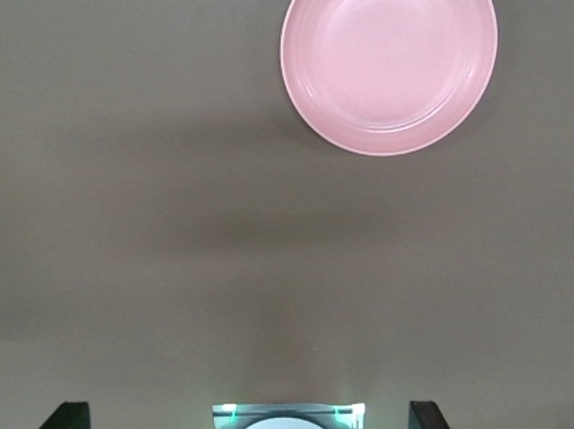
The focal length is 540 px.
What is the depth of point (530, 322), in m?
0.630
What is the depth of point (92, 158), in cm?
55.9
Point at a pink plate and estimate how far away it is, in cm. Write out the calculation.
Position in the image: (389, 42)
Opposite edges: (280, 44), (496, 44)
Apparent size = 496 - 280 = 216 px
Actual size ≈ 19.8 cm
Distance = focal length · actual size / apparent size = 540 · 19.8 / 216 = 49.5 cm
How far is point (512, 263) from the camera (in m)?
0.600
